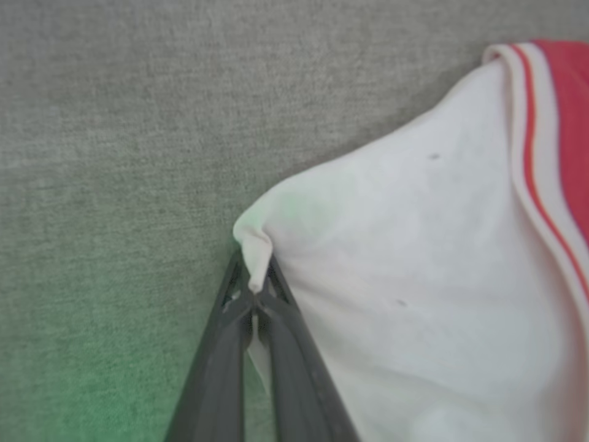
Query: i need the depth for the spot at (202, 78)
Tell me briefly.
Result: 83 mm from the camera.
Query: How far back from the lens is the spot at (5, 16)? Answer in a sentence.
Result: I'd say 70 mm.
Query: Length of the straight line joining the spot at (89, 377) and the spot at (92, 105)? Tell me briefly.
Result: About 76 mm, straight-line.
